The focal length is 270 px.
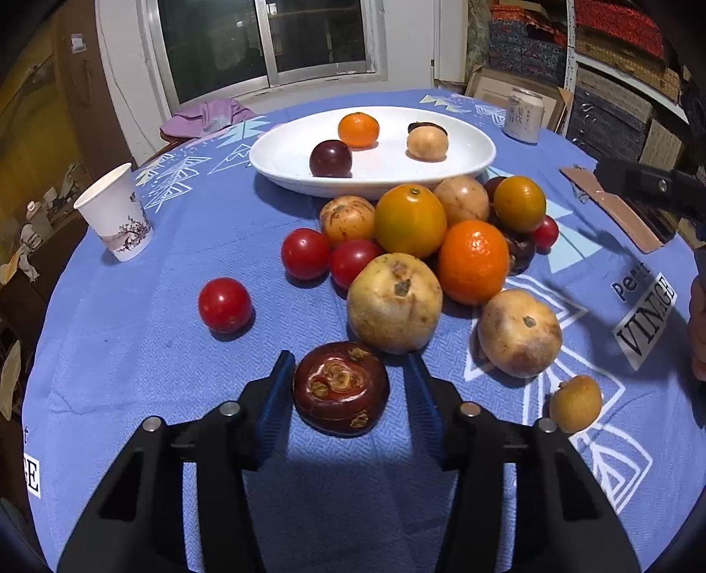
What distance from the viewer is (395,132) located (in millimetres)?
313

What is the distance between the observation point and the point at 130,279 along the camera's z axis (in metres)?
0.186

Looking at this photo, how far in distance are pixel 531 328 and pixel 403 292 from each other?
0.062 m

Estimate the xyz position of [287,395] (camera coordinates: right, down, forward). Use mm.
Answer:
(-25, 42, 102)

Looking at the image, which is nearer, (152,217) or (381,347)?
(381,347)

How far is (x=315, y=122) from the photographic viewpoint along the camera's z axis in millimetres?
316

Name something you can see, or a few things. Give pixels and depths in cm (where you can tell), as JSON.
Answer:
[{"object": "white plate", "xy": [291, 154], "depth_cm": 27.9}, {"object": "dark red mangosteen", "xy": [341, 388], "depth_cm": 10.3}, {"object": "lone tomato", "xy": [224, 304], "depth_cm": 13.1}, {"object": "paper cup", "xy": [117, 213]}, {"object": "small brown fruit", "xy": [576, 403]}]

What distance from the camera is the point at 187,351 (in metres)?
0.139

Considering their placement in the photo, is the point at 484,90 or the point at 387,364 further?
the point at 484,90

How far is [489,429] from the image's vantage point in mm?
64

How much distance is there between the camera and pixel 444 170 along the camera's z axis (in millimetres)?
235

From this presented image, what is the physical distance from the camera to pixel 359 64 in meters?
1.107

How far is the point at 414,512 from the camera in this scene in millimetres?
80

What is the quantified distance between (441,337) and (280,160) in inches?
9.64

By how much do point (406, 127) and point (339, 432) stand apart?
1.185 feet

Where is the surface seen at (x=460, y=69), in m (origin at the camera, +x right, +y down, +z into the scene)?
(0.652, -1.302, 1.094)

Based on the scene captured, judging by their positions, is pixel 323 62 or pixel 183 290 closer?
pixel 183 290

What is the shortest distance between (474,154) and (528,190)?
0.465 feet
